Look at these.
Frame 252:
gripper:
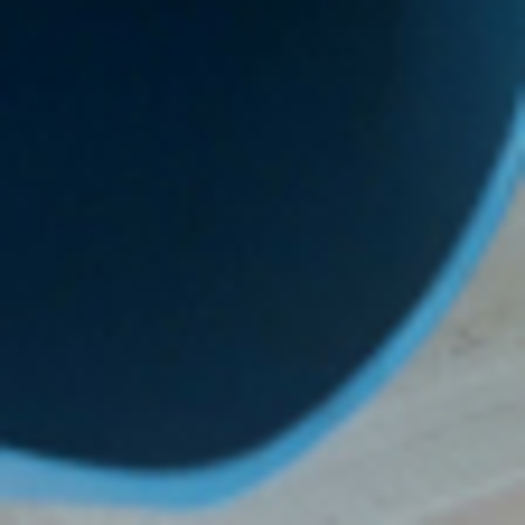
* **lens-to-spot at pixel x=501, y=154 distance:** 0.084 m.
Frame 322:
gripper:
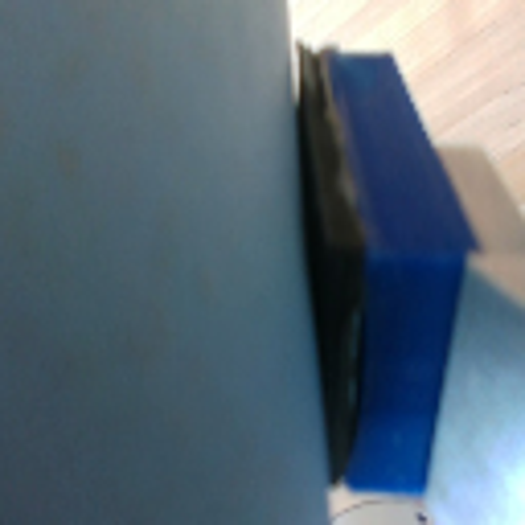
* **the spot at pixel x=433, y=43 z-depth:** 0.302 m.
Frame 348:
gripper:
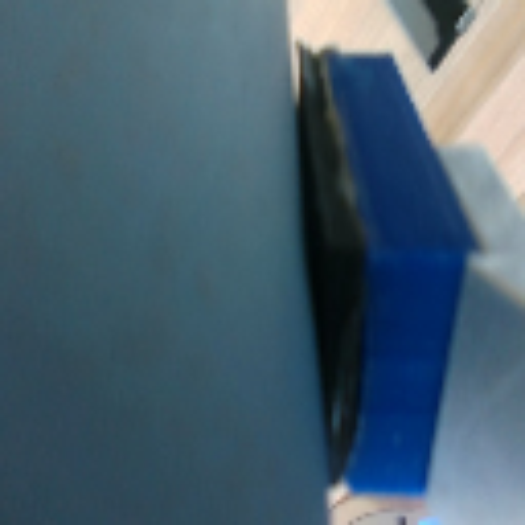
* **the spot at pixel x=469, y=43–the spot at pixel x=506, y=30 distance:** 0.024 m.
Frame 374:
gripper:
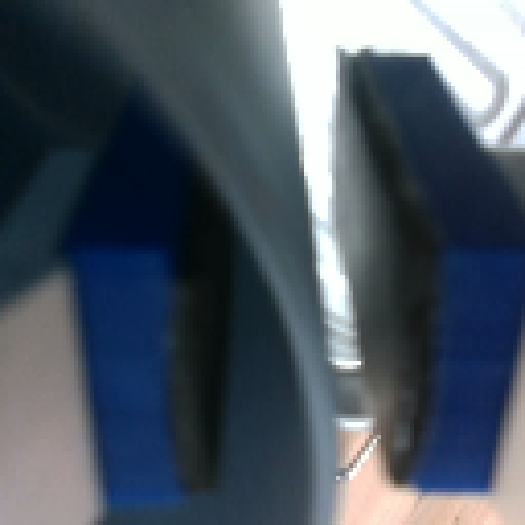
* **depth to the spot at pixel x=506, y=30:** 0.237 m.
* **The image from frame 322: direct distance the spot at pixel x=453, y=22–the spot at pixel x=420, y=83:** 0.031 m.
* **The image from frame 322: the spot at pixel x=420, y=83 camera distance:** 0.314 m.
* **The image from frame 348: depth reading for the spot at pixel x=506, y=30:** 0.326 m.
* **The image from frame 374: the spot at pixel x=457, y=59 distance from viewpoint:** 0.236 m.
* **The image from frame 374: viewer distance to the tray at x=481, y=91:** 0.248 m.
